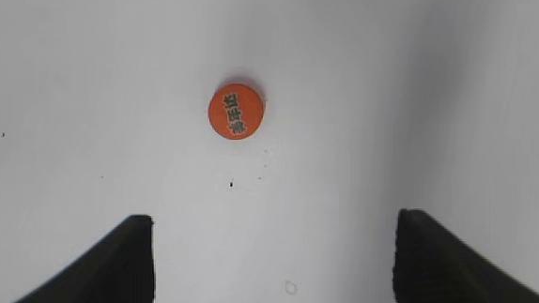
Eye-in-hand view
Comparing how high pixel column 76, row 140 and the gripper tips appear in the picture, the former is higher.
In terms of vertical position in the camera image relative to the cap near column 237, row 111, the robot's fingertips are further down.
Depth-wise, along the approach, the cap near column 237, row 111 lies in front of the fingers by 0.13 m.
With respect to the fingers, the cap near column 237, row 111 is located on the left.
